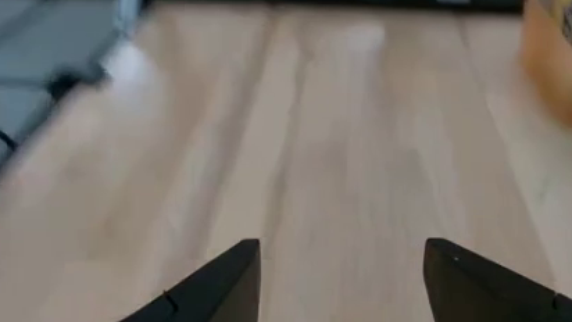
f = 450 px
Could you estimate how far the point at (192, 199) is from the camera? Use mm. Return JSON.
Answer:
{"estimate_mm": 349}
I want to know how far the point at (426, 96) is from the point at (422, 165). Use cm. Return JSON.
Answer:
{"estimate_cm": 11.5}
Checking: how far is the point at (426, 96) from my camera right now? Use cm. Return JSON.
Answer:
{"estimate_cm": 46.2}
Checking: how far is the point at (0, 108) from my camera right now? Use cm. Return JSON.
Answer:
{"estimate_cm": 195.4}
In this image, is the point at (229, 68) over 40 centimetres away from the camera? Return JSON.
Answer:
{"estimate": true}
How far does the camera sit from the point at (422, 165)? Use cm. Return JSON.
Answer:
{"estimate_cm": 37.7}
